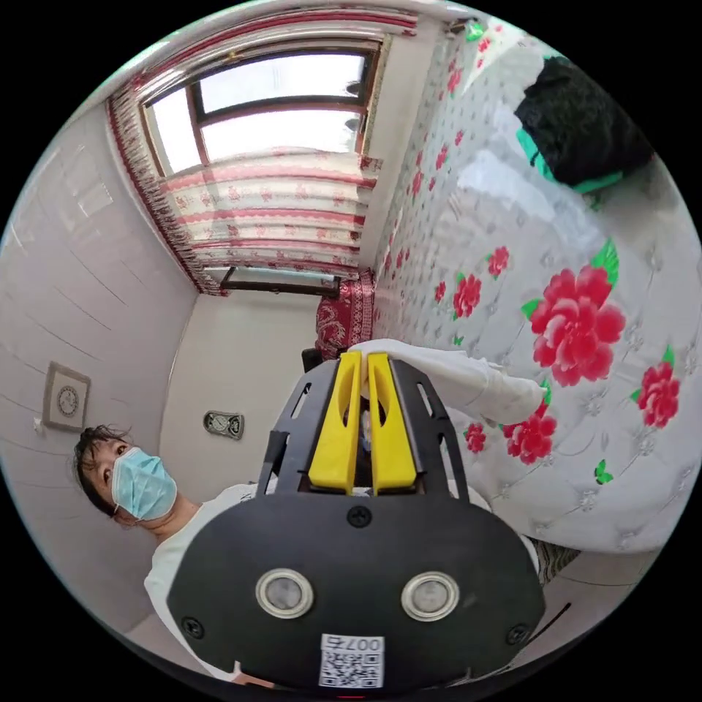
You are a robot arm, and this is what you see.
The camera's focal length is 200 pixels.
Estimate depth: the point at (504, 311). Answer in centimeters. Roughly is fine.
About 40 cm
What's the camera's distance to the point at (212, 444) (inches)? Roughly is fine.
About 83 in
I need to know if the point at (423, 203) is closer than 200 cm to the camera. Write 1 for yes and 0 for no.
1
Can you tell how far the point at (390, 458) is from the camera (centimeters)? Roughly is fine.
About 6 cm
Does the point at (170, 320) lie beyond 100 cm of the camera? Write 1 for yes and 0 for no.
1
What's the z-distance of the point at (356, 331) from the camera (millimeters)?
About 2149 mm
